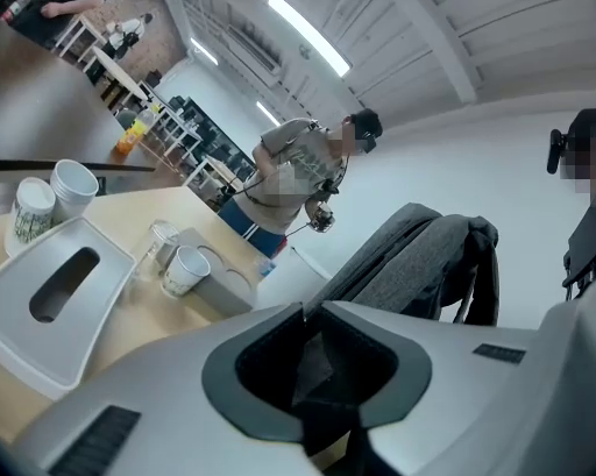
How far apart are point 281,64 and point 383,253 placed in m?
3.72

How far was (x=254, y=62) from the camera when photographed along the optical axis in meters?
2.25

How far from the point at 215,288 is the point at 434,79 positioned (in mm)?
2349

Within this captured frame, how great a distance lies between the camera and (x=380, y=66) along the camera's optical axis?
4.341 feet

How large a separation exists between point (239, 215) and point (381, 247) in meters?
0.89

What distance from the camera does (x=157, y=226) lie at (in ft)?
0.90

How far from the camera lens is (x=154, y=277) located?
29.0cm

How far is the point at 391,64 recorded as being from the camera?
1.20 metres

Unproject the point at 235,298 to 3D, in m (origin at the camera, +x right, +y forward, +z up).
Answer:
(-0.136, 0.375, -0.134)

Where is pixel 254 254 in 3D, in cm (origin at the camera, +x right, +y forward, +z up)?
(-20.7, 83.3, -7.9)

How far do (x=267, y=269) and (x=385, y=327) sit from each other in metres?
0.68

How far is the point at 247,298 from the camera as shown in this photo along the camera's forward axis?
398mm

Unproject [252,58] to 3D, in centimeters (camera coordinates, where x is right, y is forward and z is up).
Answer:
(-91.3, 218.3, 320.2)

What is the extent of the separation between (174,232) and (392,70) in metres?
2.44

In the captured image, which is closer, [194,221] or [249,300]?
[249,300]

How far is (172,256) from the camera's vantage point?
11.92 inches

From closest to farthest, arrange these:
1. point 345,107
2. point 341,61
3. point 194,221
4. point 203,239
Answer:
point 203,239 → point 194,221 → point 341,61 → point 345,107

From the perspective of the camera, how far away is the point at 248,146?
3.55 meters

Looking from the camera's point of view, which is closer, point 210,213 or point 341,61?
point 210,213

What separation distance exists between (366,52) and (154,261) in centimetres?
256.3

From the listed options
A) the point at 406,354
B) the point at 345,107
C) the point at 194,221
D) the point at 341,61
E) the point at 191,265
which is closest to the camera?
the point at 406,354

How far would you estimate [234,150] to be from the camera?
3.43m

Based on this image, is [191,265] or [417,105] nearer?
[191,265]
